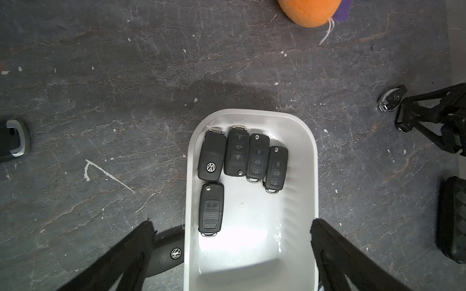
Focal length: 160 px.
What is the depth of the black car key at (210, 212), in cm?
21.1
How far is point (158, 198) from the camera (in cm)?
22.2
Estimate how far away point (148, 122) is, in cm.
22.2
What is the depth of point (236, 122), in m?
0.225
